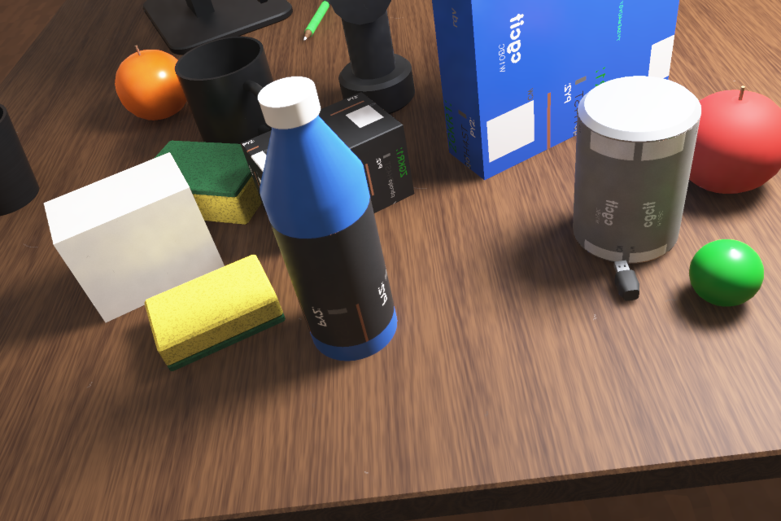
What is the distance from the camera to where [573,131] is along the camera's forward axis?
0.592 metres

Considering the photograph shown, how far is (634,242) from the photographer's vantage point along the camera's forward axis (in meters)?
0.457

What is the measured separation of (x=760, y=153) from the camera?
464mm

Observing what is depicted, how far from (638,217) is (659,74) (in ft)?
0.757

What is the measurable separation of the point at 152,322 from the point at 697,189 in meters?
0.420

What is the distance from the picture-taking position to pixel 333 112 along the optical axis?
554 mm

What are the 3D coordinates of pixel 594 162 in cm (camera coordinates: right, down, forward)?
(13.1, -6.3, 43.1)

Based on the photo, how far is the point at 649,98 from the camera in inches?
16.77

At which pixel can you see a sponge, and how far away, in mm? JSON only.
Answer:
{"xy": [212, 312], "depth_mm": 470}

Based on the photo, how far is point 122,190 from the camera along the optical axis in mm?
494

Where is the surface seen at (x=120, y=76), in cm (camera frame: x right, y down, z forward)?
(-27.8, -19.0, 69.4)

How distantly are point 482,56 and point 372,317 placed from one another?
0.213 m

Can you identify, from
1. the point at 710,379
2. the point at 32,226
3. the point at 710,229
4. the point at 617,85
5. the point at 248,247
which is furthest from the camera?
the point at 32,226

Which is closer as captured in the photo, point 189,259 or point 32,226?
point 189,259

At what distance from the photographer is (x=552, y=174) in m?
0.562

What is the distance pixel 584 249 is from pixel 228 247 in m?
0.285

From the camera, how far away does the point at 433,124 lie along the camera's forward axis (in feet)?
2.119

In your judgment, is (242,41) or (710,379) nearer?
(710,379)

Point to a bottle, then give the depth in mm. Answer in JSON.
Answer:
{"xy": [325, 225], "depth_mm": 371}
